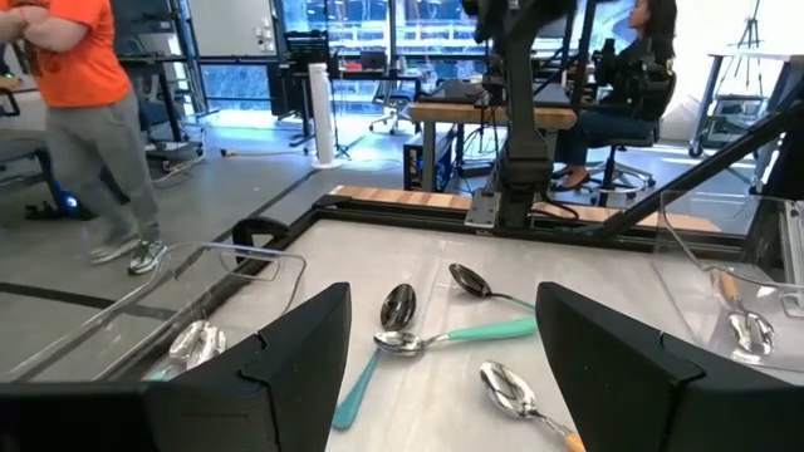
[request] What planar nudge makes the fingers point straight at the teal-handled spoon @ [403, 344]? Answer in a sentence.
[reply] Shift 14 millimetres to the left and 213 millimetres down.
[request] In which direction and by how much should the end effector translate sideways to align with the black spoon @ [467, 278]? Tell me briefly.
[reply] Something like 71 millimetres to the right.
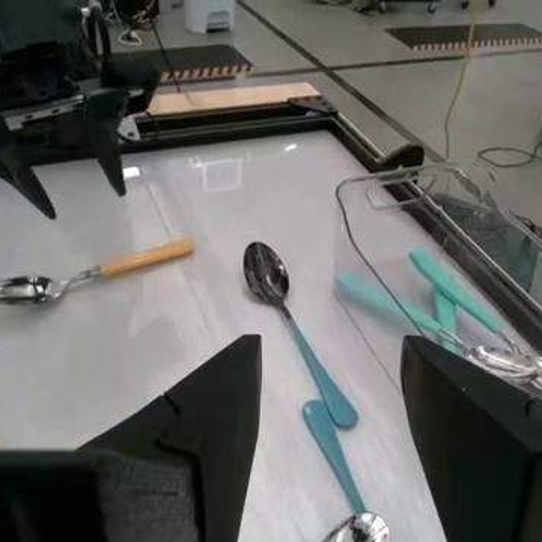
[request] In which direction and by how much should the end effector translate sideways to align with the spoon @ [20, 291]? Tell me briefly.
[reply] Something like 244 millimetres to the left.
